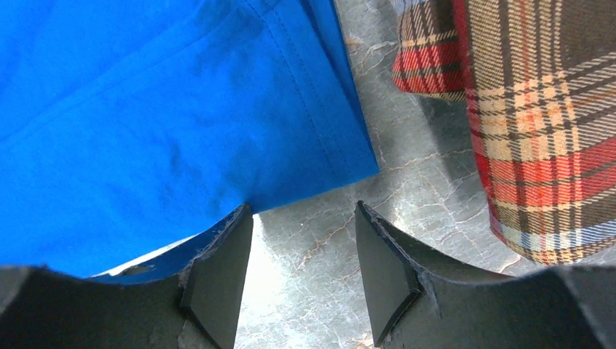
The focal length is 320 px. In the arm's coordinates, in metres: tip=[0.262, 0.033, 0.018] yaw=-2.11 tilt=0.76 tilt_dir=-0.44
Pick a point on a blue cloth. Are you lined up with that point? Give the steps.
Blue cloth: pixel (180, 110)
Spot straight below the gripper: (305, 205)
Error right in the image ≈ -0.062 m
Error up in the image ≈ 0.048 m
Image right, in the arm's axes = (cos(yaw), sin(yaw)) = (cos(-2.11), sin(-2.11)) = (-0.513, -0.858)
Image up, in the arm's axes = (-sin(yaw), cos(yaw)) = (0.858, -0.513)
Move = error right × image right + error up × image up = -0.062 × (-0.513, -0.858) + 0.048 × (0.858, -0.513) = (0.073, 0.029) m
Target = tip + move = (0.262, 0.033) + (0.073, 0.029) = (0.335, 0.062) m
Length of the move = √(0.073² + 0.029²) = 0.079 m
Lined up (within 0.02 m)? 0.079 ≥ 0.02, so no
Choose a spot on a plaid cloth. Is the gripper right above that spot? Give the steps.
Plaid cloth: pixel (520, 56)
Spot straight below the gripper: (305, 205)
Error right in the image ≈ 0.067 m
Error up in the image ≈ 0.058 m
Image right, in the arm's axes = (cos(yaw), sin(yaw)) = (cos(-2.11), sin(-2.11)) = (-0.513, -0.858)
Image up, in the arm's axes = (-sin(yaw), cos(yaw)) = (0.858, -0.513)
Move = error right × image right + error up × image up = 0.067 × (-0.513, -0.858) + 0.058 × (0.858, -0.513) = (0.015, -0.087) m
Target = tip + move = (0.262, 0.033) + (0.015, -0.087) = (0.277, -0.054) m
Length of the move = √(0.015² + (-0.087)²) = 0.088 m
Lined up (within 0.02 m)? 0.088 ≥ 0.02, so no
